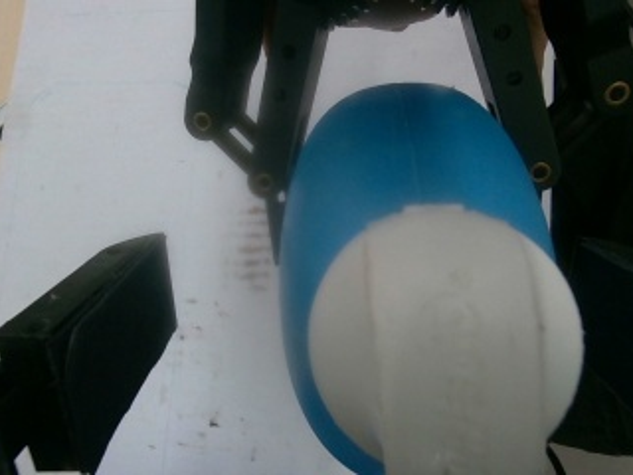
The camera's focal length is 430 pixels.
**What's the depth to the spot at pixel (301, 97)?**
92 millimetres

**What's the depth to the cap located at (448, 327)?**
44 millimetres

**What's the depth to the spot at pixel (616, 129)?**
414 millimetres

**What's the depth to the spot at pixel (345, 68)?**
375 millimetres

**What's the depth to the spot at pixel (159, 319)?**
104 millimetres

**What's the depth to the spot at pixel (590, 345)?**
95 millimetres

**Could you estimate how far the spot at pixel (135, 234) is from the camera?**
387 millimetres

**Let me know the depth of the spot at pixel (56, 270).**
395 millimetres

